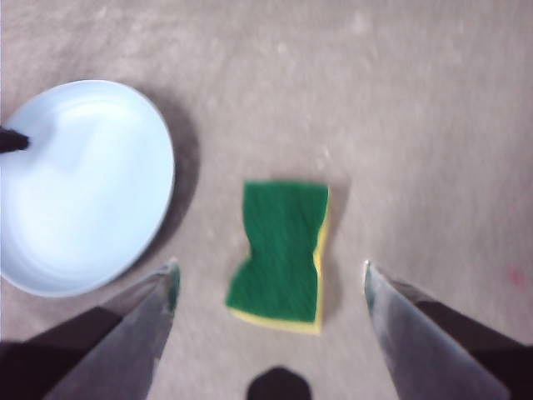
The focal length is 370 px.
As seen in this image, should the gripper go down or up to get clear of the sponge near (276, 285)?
up
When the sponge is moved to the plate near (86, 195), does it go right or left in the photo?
left
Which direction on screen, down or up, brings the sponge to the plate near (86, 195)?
up
